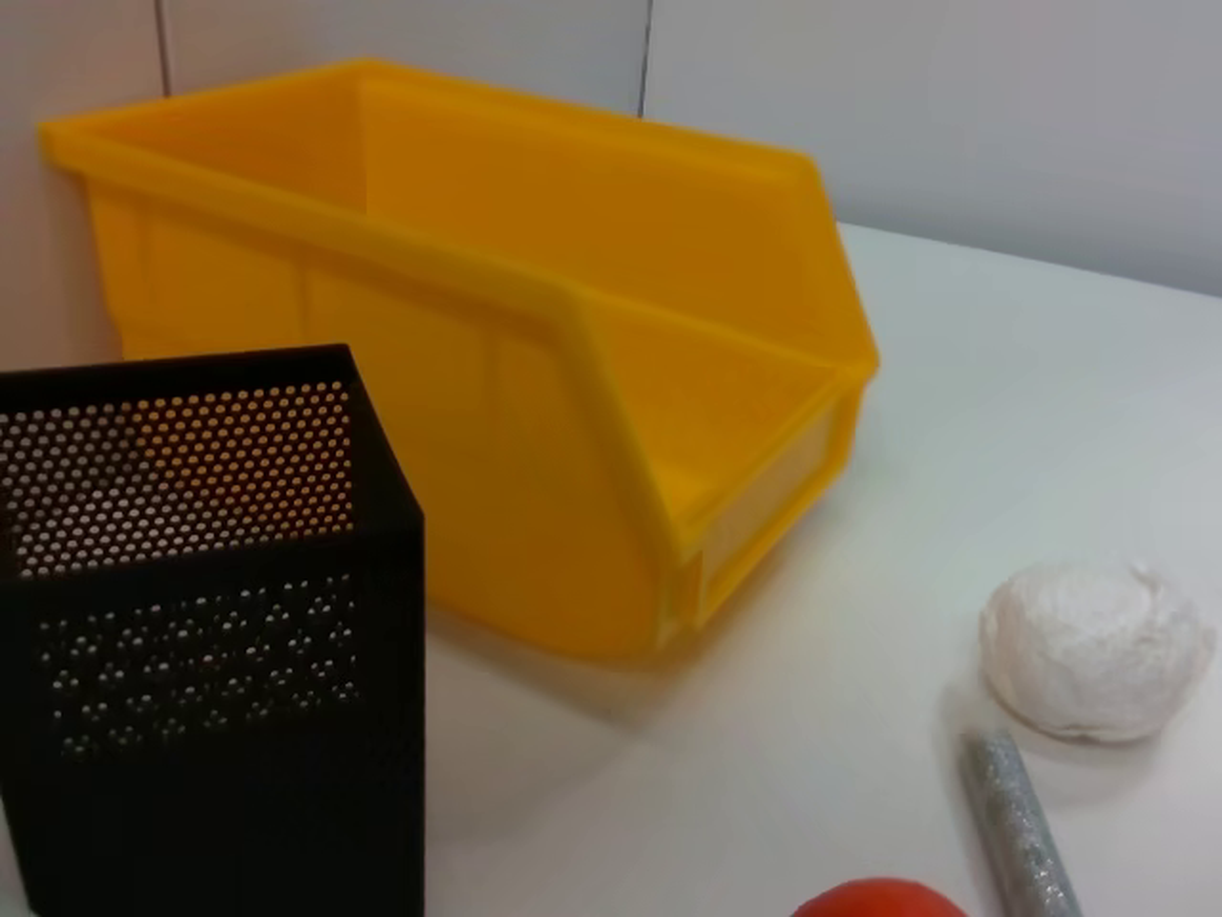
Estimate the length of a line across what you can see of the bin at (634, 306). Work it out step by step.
Physical size ≈ 24.0 cm
Opposite edges: (104, 276), (850, 440)
Apparent size = √((850 − 104)² + (440 − 276)²) = 764 px
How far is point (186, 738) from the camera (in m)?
0.198
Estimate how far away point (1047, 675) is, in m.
0.306
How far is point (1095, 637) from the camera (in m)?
0.298
